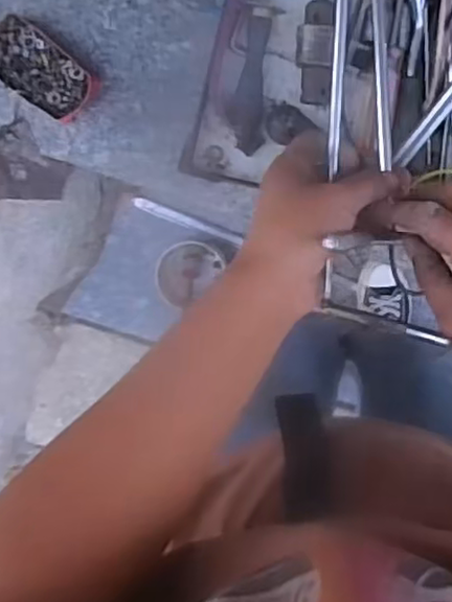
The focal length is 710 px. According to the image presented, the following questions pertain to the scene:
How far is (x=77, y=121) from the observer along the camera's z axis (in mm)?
1192

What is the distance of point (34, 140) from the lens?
1234mm

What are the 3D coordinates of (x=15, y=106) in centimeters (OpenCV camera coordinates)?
(-35.1, -33.1, 119.9)

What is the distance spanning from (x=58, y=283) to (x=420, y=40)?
1.08 meters

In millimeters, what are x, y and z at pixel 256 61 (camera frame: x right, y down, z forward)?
(22, -169, 479)

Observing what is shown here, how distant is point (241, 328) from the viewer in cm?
38.9

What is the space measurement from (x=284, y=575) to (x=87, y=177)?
1.12m

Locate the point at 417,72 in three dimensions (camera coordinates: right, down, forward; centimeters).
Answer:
(13.6, -16.3, 47.6)

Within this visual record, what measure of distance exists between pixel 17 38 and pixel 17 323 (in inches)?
23.16

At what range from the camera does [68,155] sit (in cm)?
120.4

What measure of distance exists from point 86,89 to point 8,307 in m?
0.50

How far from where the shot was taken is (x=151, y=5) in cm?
114.1

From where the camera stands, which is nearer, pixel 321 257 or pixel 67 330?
pixel 321 257

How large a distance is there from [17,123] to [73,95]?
120mm

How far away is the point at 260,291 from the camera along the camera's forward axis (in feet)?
1.28

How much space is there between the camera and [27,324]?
1.50 meters

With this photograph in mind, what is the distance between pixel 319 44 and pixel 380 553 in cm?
32.2

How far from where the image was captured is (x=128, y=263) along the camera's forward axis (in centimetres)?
145.2

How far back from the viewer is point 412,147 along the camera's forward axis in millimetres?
474
